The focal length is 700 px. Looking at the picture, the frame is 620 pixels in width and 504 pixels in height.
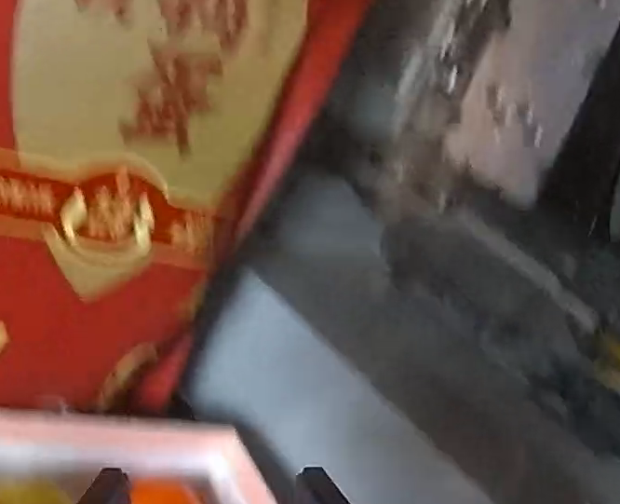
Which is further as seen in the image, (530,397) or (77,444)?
(530,397)

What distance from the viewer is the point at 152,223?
0.890 ft

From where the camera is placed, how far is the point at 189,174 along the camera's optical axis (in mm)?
272

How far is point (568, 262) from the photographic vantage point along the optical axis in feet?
0.965

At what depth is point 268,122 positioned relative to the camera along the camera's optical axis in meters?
0.293

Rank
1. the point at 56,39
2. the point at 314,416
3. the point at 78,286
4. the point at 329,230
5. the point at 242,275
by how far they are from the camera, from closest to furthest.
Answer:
the point at 56,39 < the point at 78,286 < the point at 314,416 < the point at 242,275 < the point at 329,230

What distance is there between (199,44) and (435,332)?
0.193m

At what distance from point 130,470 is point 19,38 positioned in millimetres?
197

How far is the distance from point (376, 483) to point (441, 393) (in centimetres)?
5.7

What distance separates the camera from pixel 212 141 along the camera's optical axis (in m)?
0.272

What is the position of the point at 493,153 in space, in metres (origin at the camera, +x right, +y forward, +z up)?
(0.079, 0.290, 0.043)

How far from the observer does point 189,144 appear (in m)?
0.266

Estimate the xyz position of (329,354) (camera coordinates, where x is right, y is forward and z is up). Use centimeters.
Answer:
(0.9, 33.0, -4.8)

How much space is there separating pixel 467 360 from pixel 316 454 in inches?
3.57

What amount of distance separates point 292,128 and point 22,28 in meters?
0.131

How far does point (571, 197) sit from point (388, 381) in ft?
0.395

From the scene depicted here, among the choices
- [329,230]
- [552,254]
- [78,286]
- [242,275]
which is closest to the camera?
[78,286]

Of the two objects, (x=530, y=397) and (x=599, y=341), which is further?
(x=530, y=397)

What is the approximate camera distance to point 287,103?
0.984 feet

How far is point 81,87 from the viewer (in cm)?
23.1

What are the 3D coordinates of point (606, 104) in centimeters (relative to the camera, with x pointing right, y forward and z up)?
(12.1, 26.1, 6.1)

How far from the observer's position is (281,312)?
352 mm

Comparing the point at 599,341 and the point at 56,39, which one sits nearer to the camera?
the point at 56,39
